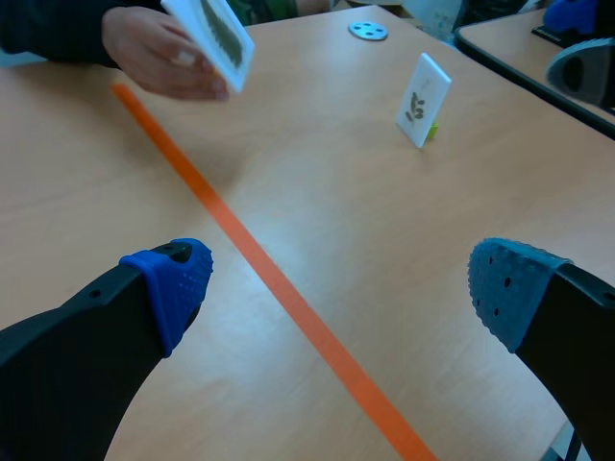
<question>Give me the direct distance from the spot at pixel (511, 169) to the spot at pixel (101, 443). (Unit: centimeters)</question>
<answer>About 53cm.</answer>
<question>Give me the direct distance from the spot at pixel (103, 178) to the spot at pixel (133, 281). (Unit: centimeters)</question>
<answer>About 34cm.</answer>
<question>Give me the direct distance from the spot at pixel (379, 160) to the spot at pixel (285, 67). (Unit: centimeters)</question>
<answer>About 23cm.</answer>
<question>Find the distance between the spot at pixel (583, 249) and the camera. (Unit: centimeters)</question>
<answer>Somewhere near 42cm.</answer>
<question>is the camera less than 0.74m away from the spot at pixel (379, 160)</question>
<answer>Yep</answer>
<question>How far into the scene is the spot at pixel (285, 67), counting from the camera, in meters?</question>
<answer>0.56m.</answer>
